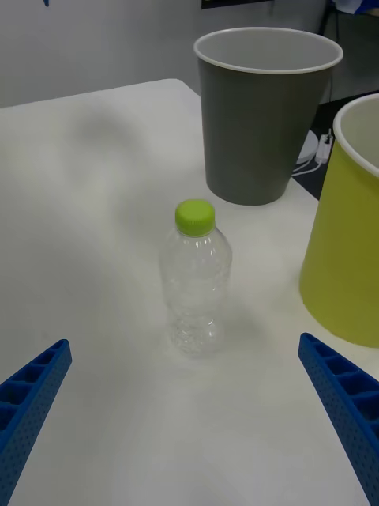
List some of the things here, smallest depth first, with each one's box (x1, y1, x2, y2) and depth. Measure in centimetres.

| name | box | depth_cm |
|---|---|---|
| clear plastic bottle | [159, 200, 232, 355] | 25.1 |
| yellow-green bucket | [300, 94, 379, 347] | 32.2 |
| dark gray bucket | [194, 28, 343, 205] | 38.8 |

